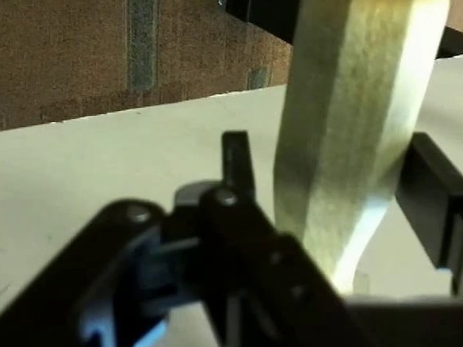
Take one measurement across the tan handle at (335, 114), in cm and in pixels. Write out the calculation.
Real size ≈ 3.3 cm
Edges: (285, 100), (410, 136)
Size in pixels = √((410 − 285)² + (136 − 100)²) = 130 px
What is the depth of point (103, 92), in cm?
106.9
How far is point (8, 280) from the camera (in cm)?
27.0
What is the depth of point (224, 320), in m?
0.111
